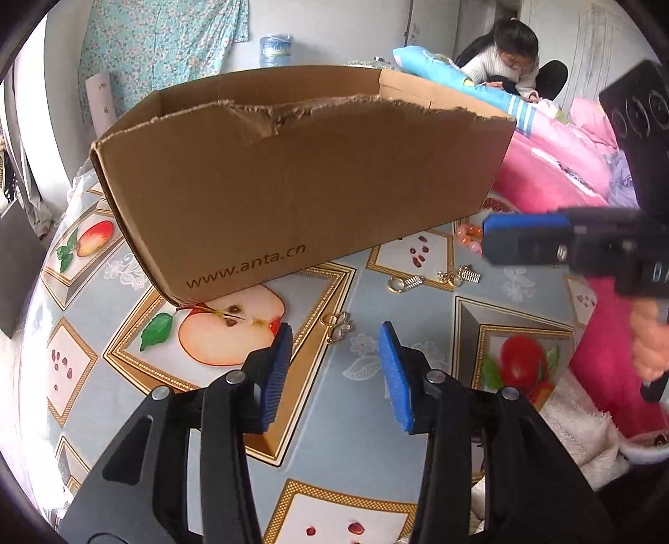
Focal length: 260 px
The camera depth at pixel x=374, y=119 is 11 cm.
Measured from the camera, the closer of pixel x=524, y=363 and pixel x=386, y=338 is pixel x=386, y=338.
Of pixel x=164, y=182 and pixel x=219, y=372, nearest the camera position is pixel x=164, y=182.
